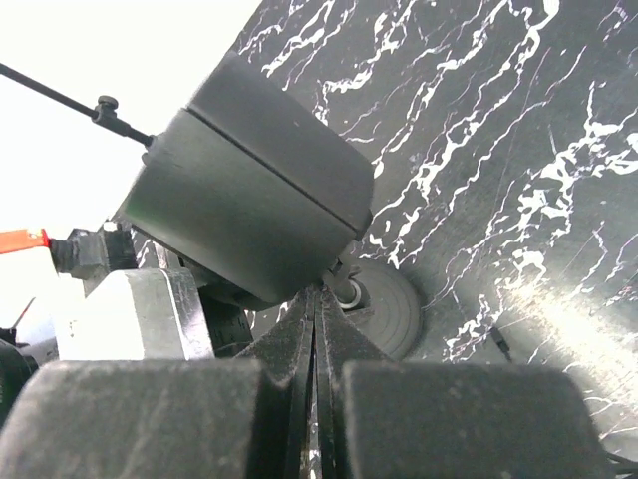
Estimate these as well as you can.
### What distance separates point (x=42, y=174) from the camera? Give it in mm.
It's 604 millimetres away.

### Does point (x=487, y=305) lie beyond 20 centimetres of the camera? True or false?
true

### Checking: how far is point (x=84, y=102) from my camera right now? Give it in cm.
I'd say 57.3 centimetres.

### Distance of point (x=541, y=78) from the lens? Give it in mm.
Close to 376 millimetres.

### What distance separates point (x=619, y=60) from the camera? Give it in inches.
13.7 inches from the camera.

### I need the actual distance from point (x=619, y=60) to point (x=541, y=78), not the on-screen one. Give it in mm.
approx 61 millimetres

